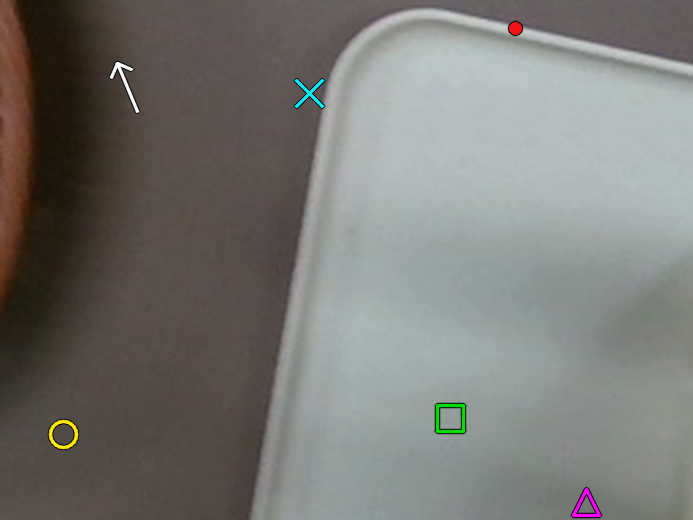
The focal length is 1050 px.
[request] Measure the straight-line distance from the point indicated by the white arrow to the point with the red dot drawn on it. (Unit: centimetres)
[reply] 14.0cm
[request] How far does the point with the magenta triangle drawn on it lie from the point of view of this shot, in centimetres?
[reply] 37.5cm
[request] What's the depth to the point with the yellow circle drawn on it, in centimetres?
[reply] 41.8cm
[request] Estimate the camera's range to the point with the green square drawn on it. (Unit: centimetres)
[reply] 38.0cm
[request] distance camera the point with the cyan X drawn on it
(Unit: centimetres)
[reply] 36.8cm
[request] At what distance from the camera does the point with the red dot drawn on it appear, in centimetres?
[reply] 34.5cm
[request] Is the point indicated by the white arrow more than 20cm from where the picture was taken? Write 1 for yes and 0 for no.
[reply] 1
